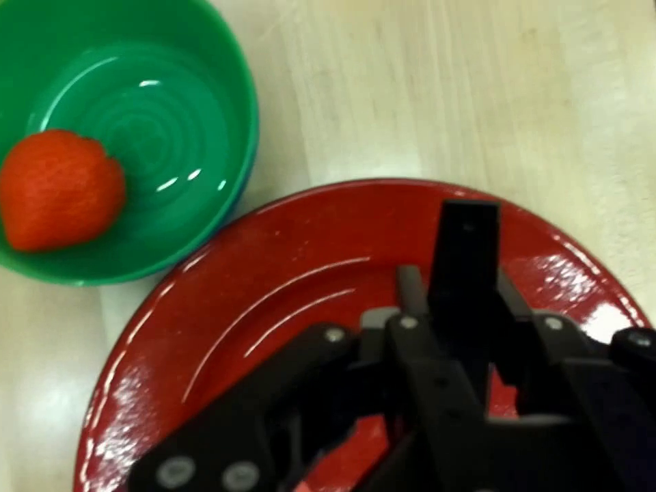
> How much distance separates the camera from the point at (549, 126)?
The depth is 237 mm.
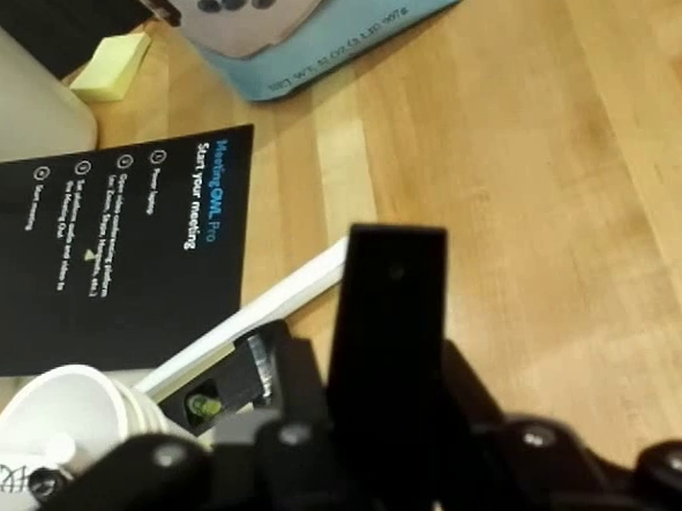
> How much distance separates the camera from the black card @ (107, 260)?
The depth is 466 mm.
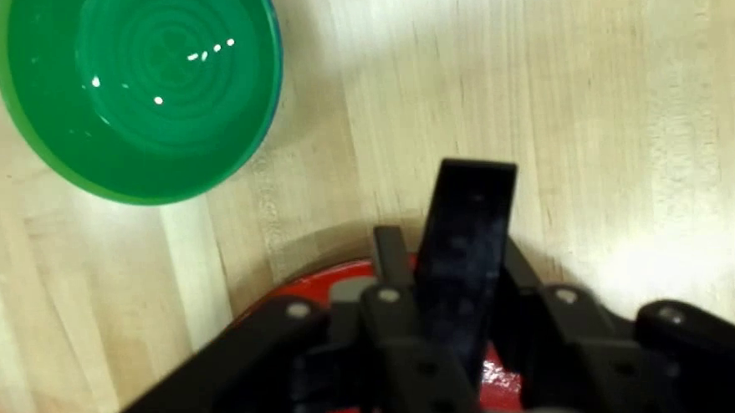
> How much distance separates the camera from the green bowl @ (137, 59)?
The depth is 282 mm.
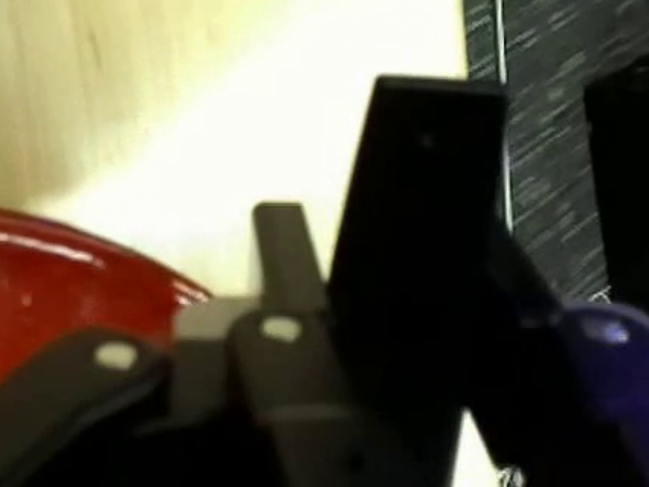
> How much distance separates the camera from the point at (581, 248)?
The depth is 2054 mm.
